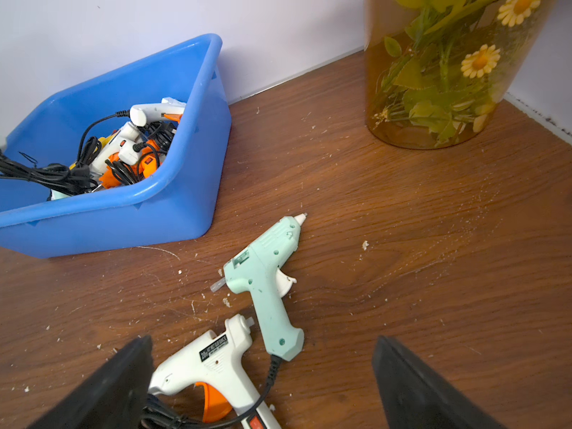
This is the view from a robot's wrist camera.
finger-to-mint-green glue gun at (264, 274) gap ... 15.2cm.
